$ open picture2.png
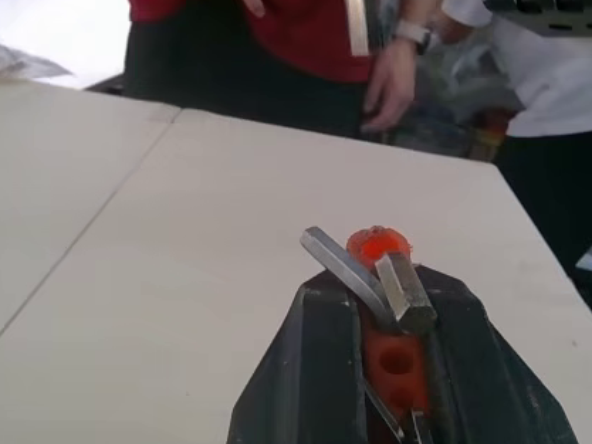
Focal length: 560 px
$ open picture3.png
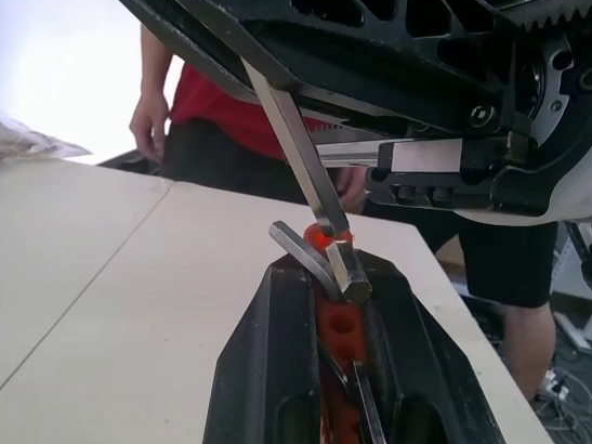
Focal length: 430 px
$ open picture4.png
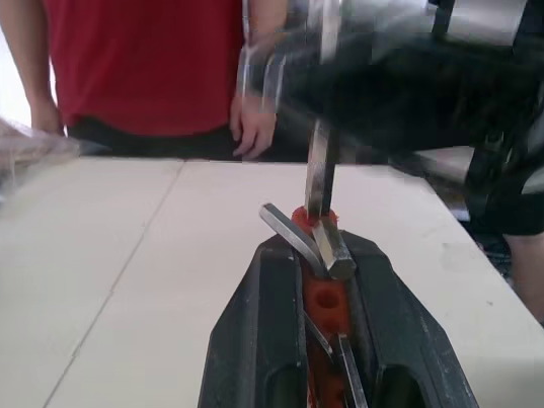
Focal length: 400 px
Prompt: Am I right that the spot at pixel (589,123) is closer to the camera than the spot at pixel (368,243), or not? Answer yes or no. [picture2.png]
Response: No.

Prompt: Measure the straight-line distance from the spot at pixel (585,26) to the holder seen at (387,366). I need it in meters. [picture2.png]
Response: My estimate is 0.10 m.

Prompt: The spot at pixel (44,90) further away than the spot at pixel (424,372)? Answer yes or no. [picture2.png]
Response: Yes.

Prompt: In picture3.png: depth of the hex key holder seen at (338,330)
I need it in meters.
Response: Close to 0.08 m.

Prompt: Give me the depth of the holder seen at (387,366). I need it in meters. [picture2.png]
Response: Close to 0.08 m.

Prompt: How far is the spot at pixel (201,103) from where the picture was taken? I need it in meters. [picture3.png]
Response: It's 0.72 m away.

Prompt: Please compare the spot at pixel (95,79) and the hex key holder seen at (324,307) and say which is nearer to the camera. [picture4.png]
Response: The hex key holder seen at (324,307) sits closer.

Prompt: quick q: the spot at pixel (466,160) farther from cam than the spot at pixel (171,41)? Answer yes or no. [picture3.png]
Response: Yes.

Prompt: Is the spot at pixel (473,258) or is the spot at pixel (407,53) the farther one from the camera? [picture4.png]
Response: That's the spot at pixel (473,258).

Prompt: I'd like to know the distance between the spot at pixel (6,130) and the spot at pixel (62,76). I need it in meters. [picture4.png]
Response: My estimate is 0.14 m.

